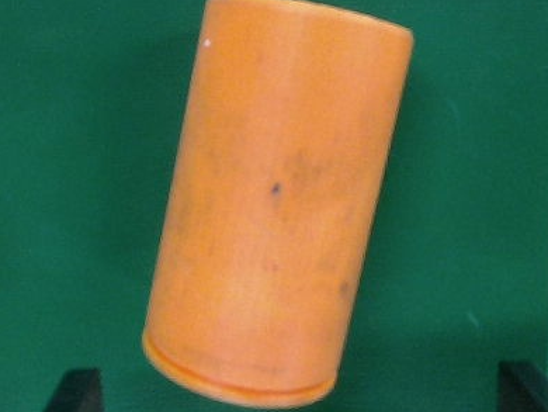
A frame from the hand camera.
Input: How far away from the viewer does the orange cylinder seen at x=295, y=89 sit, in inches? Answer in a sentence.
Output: Relative to the camera, the orange cylinder seen at x=295, y=89 sits at a depth of 4.9 inches.
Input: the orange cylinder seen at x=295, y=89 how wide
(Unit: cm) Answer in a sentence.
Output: The estimated width of the orange cylinder seen at x=295, y=89 is 4.3 centimeters.
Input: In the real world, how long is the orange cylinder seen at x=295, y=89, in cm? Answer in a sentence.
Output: Based on the photo, the length of the orange cylinder seen at x=295, y=89 is estimated at 8.0 centimeters.
